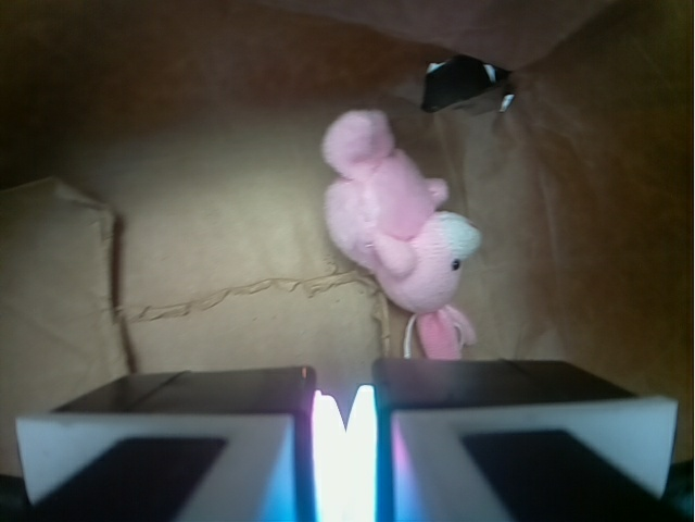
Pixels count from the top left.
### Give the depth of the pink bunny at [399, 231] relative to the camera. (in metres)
0.123

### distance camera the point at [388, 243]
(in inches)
4.8

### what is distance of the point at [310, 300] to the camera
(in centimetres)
15.4

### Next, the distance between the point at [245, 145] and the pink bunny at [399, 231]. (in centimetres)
7.7

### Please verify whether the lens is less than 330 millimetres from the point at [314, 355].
yes

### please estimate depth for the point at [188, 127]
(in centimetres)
14.4

